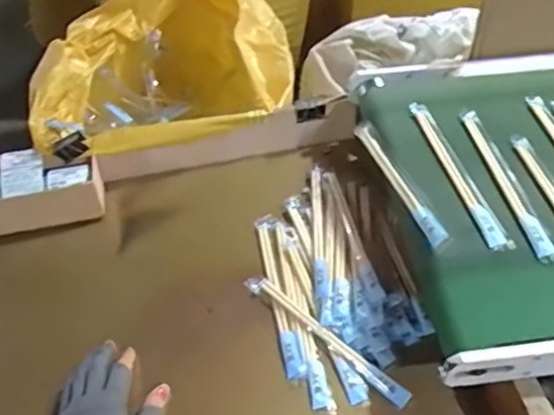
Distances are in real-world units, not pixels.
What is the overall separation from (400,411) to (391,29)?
2.461ft

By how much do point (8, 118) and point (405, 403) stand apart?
1537 millimetres

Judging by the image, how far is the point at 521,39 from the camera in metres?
0.792

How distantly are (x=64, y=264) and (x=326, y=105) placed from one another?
0.403m

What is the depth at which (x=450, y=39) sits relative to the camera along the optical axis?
1.117 m

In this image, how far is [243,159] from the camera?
840 mm

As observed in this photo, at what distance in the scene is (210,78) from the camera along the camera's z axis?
1.080 m

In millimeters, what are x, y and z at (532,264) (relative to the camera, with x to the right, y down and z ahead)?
(251, 56, 583)

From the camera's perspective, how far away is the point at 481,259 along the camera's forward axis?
591 mm

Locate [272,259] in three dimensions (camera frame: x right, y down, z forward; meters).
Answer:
(-0.006, 0.064, 0.728)

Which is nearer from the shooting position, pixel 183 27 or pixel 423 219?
pixel 423 219

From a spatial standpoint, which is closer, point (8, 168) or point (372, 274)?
point (372, 274)

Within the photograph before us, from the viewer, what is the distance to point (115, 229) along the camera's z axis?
792 millimetres

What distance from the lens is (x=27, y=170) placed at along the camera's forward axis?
759 mm

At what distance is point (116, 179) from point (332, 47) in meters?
0.515

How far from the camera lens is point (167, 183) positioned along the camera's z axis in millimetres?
822

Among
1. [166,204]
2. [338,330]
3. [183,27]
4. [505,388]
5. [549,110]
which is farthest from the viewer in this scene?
[183,27]

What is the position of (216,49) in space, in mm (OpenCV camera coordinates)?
(-105, -277, 1044)

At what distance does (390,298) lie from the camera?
65.8cm

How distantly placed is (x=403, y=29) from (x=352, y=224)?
54.0 centimetres

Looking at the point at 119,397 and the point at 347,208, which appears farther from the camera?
the point at 347,208

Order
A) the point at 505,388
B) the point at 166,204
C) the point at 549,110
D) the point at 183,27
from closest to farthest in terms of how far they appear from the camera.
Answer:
1. the point at 505,388
2. the point at 549,110
3. the point at 166,204
4. the point at 183,27

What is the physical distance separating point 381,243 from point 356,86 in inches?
8.68
